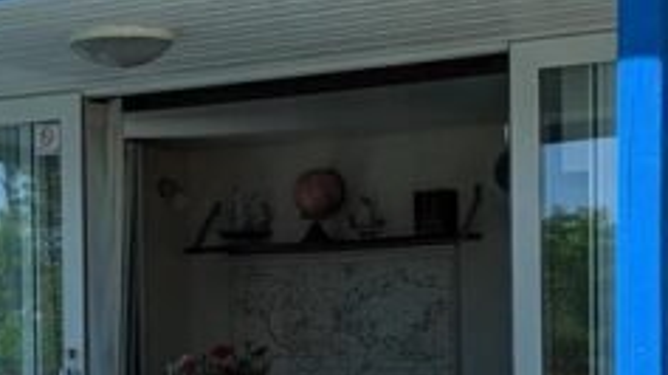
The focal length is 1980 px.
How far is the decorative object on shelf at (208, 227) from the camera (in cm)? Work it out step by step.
Edges: (220, 201), (193, 253)
True size ≈ 23.7 cm
Size in the image = √((220 - 193)² + (253 - 201)²) = 59 px
Depth = focal length · true size / size in the image = 1980 · 23.7 / 59 = 795.4 cm
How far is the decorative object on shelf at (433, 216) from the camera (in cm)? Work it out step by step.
Edges: (436, 187), (436, 239)
True size ≈ 19.7 cm
Size in the image = 239 - 187 = 52 px
Depth = focal length · true size / size in the image = 1980 · 19.7 / 52 = 750.1 cm
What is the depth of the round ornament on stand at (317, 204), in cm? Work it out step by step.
Edges: (321, 166), (321, 243)
True size ≈ 29.8 cm
Size in the image = 243 - 166 = 77 px
Depth = focal length · true size / size in the image = 1980 · 29.8 / 77 = 766.3 cm
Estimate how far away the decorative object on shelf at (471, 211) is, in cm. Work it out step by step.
Edges: (476, 181), (469, 240)
True size ≈ 22.1 cm
Size in the image = √((476 - 469)² + (240 - 181)²) = 59 px
Depth = focal length · true size / size in the image = 1980 · 22.1 / 59 = 741.7 cm
